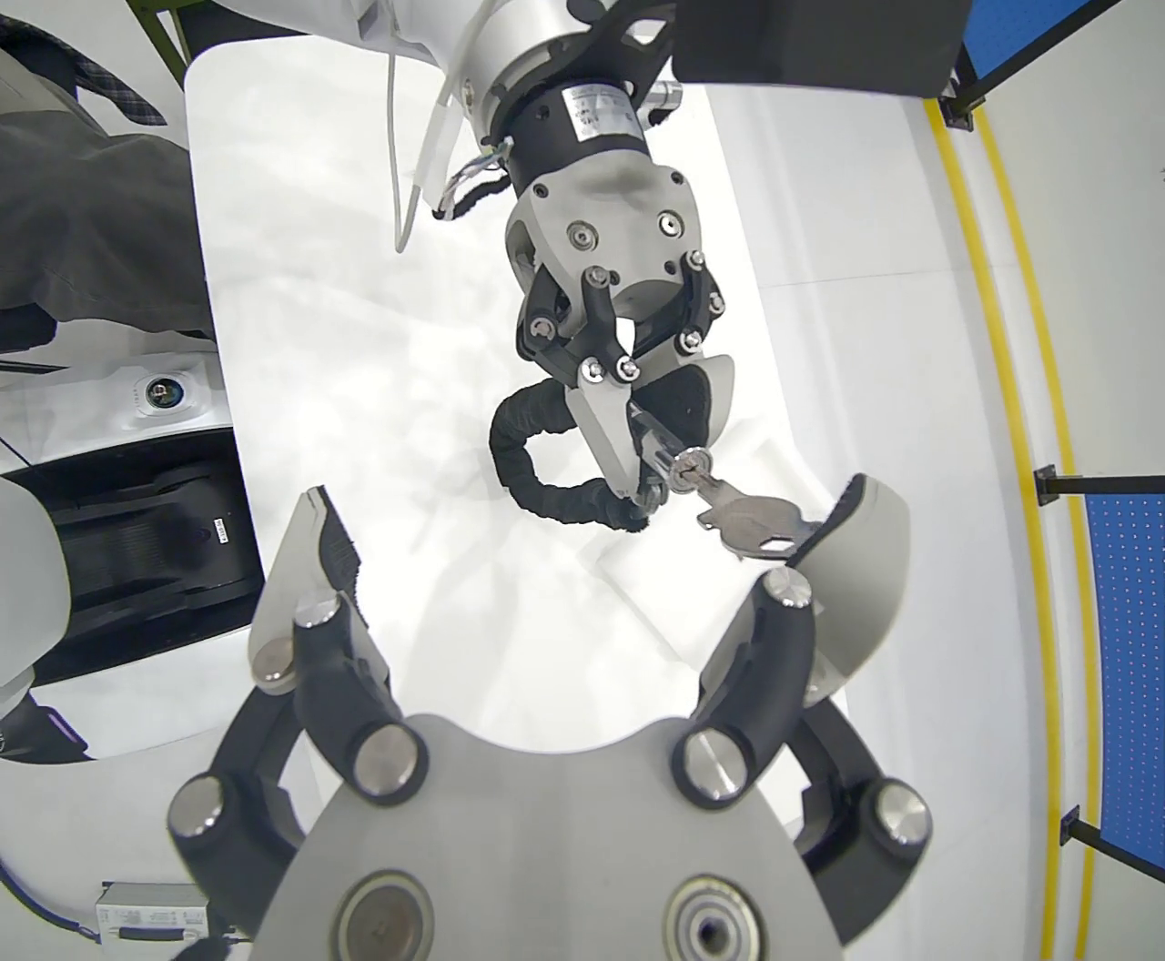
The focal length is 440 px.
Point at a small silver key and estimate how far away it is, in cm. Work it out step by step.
Position in the image: (750, 521)
Opposite edges: (734, 554), (754, 496)
Size in the image = √((754 - 734)² + (554 - 496)²) = 61 px
Physical size ≈ 1.8 cm
Depth = focal length × physical size / size in the image = 440 × 1.8 / 61 = 13.0 cm
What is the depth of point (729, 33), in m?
0.083
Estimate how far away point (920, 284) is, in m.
1.412
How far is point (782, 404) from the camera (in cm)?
53.2
